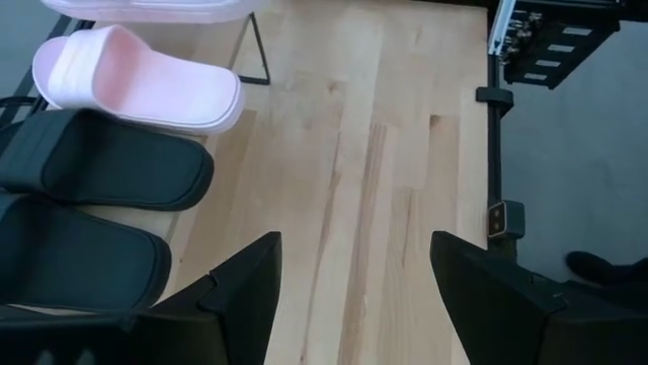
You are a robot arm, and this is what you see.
### Sideways and up-down adjustment to point the claw at the pink slide seen at 99,71, in cm?
Pointing the fingers straight at the pink slide seen at 99,71 calls for a shift of 24.3 cm to the left and 5.2 cm up.

### remaining gripper advance to the pink slide seen at 99,71, in cm?
Only counting the approach direction, the pink slide seen at 99,71 is forward of the fingertip plane by 25.3 cm.

